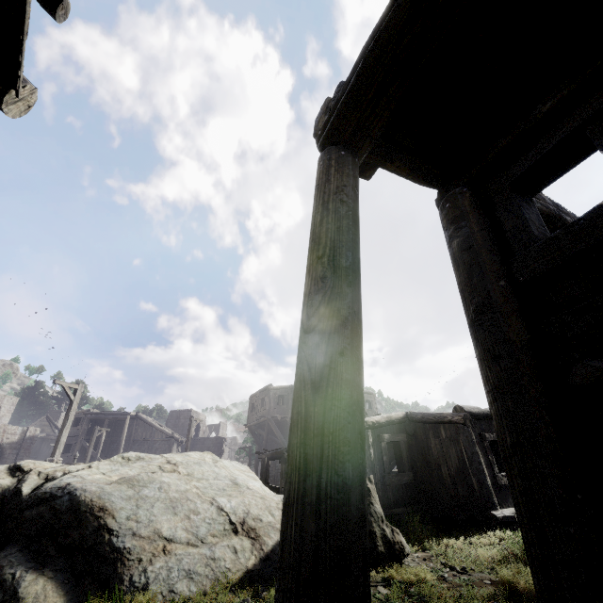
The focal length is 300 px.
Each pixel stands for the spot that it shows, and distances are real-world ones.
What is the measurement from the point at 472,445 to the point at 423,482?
2307 millimetres

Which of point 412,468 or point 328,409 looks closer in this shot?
point 328,409

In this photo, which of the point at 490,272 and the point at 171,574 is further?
the point at 171,574

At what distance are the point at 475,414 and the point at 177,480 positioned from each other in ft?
30.0

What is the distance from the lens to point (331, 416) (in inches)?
67.0

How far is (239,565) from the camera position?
5.21 meters

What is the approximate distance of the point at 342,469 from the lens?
62.1 inches

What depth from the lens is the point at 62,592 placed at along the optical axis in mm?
4055

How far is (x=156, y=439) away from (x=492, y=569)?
4008 cm

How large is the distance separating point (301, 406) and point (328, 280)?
0.88 metres

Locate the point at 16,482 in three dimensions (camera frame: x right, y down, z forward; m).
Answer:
(-4.94, 3.14, 5.23)

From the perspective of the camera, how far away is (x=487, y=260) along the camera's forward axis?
130 inches

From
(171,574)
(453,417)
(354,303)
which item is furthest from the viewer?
(453,417)

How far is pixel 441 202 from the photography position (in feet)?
13.5

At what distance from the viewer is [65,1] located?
3.00 meters

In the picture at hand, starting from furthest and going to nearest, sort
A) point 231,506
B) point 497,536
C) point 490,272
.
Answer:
1. point 497,536
2. point 231,506
3. point 490,272

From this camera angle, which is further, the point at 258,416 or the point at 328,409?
the point at 258,416

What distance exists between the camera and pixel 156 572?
4434 millimetres

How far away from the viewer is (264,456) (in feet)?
49.0

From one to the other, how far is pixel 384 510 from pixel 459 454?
2.89 metres

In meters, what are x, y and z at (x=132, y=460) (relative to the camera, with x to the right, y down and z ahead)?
(-3.95, 3.71, 7.05)

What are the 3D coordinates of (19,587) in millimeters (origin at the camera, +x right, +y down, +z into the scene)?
(-3667, 3716, 3918)

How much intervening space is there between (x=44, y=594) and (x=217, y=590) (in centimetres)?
230
